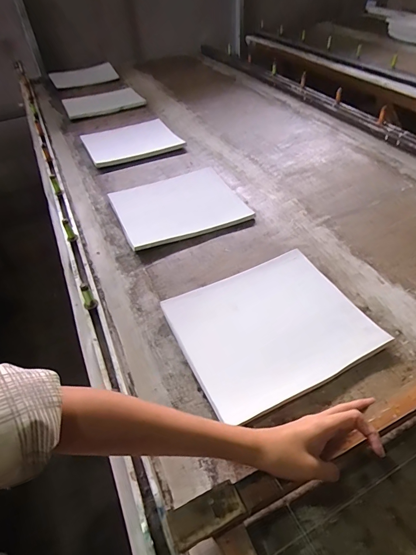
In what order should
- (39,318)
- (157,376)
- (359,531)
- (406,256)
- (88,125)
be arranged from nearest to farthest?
(359,531)
(157,376)
(406,256)
(88,125)
(39,318)

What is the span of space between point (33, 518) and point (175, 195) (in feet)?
3.58

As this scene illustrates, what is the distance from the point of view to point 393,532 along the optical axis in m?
0.36

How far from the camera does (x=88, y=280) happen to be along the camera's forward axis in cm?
60.1

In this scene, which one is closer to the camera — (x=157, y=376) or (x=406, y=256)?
(x=157, y=376)

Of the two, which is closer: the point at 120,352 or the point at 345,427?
the point at 345,427

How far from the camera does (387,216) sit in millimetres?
745

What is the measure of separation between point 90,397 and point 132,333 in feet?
0.75

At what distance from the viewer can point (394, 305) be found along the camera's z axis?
572 millimetres

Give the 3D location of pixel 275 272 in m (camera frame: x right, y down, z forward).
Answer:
(0.120, -0.009, 0.620)

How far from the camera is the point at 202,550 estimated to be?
14.12 inches

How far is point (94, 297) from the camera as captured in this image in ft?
1.87

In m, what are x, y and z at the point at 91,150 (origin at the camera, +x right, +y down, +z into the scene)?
(-0.365, -0.396, 1.095)

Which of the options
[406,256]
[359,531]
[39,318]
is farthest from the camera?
[39,318]

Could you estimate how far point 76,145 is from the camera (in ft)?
3.55

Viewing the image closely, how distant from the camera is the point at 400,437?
0.42m

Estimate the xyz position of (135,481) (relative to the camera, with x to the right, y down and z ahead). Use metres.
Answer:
(-0.079, 0.221, 0.378)

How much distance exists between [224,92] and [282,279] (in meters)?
1.14

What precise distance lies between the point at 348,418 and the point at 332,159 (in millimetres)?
772

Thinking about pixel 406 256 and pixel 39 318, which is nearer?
pixel 406 256

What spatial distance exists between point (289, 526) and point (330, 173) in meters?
0.78

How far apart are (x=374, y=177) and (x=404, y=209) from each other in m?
0.14

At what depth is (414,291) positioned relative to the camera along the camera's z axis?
1.947 ft
